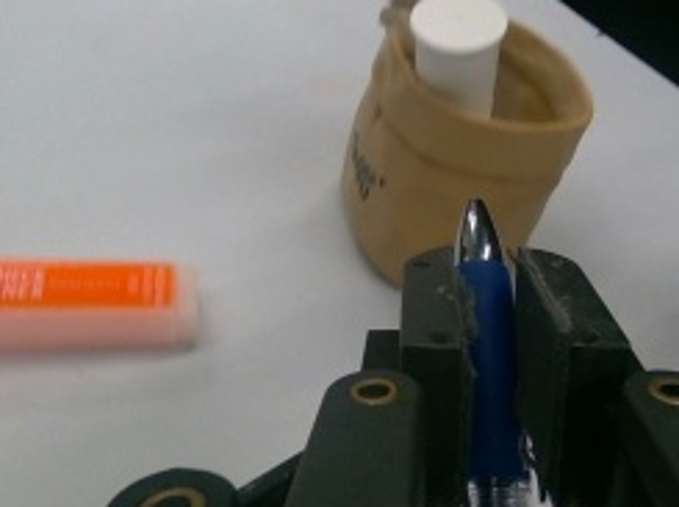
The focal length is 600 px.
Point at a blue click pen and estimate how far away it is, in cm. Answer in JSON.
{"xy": [489, 375], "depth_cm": 8.8}
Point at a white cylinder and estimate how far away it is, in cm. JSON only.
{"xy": [461, 45], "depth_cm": 15.9}
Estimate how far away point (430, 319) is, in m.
0.081
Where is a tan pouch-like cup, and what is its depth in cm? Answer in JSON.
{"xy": [461, 167], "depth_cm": 18.0}
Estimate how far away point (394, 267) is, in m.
0.214
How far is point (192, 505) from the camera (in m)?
0.060
